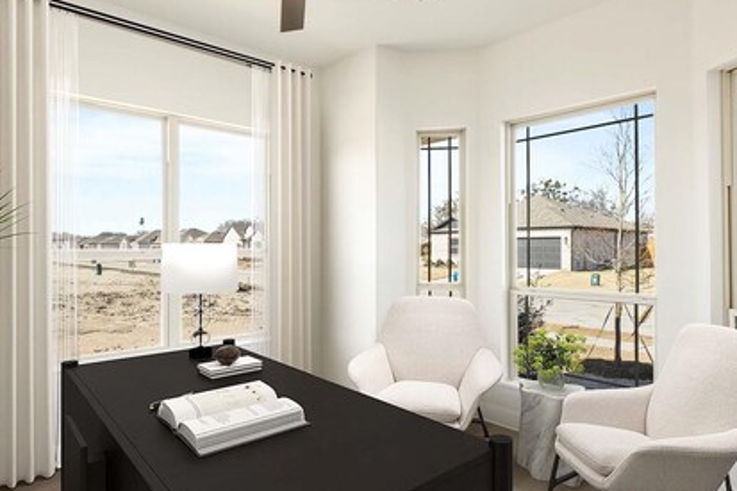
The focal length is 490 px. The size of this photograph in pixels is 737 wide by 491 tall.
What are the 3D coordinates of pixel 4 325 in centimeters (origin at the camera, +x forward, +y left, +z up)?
(238, 193, -42)

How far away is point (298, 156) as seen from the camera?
12.6 feet

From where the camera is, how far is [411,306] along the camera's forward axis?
11.0 ft

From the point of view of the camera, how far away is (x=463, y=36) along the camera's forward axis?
3615 millimetres

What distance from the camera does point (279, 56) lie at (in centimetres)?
385

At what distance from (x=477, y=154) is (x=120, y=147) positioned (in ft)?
8.51

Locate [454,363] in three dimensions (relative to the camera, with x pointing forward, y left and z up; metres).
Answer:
(3.18, -0.52, -0.75)

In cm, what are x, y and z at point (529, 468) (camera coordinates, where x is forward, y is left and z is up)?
(294, -91, -129)

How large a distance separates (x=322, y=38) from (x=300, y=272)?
1.77m

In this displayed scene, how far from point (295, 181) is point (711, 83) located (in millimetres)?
2629

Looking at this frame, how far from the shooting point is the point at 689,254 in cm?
293

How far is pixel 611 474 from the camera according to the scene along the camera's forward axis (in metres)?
2.11

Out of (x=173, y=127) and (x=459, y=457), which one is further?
(x=173, y=127)

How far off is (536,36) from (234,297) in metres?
2.89

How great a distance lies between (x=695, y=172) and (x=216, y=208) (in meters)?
3.02

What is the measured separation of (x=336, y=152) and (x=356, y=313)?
1.32 metres

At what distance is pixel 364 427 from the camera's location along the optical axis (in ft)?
4.47

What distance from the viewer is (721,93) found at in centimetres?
281

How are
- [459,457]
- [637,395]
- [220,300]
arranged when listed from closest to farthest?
1. [459,457]
2. [637,395]
3. [220,300]

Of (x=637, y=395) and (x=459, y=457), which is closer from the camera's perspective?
(x=459, y=457)

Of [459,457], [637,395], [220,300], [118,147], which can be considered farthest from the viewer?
[220,300]

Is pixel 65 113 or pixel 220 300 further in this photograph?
pixel 220 300

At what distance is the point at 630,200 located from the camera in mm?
3291
